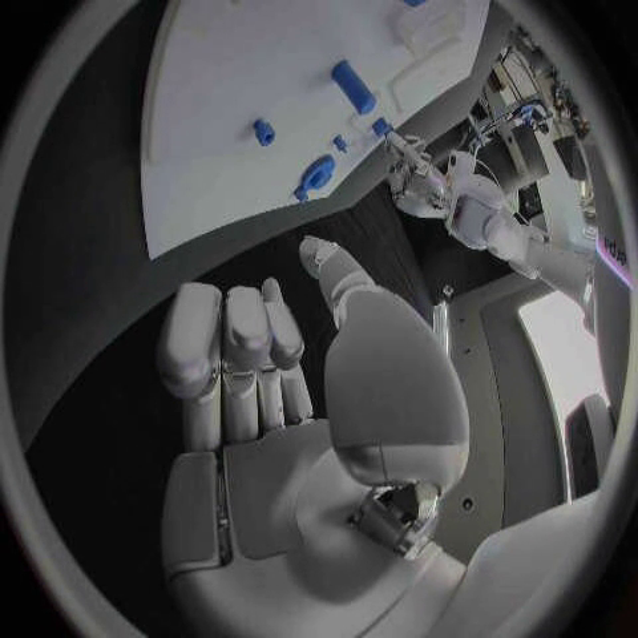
the point at <415, 247> depth from viewpoint (inches) = 95
the point at <289, 130> range from camera (inches) = 5
the point at <407, 278> depth value (inches) = 79
depth of the point at <439, 286> (inches) = 94
depth reading for the point at <205, 251> (inches) = 9
range the point at <439, 286> to the point at <415, 247> (inches) = 24
distant one of the point at <330, 221>, the point at <225, 132> = point at <330, 221>
the point at <289, 130>–the point at <225, 132> distance (inches) = 3
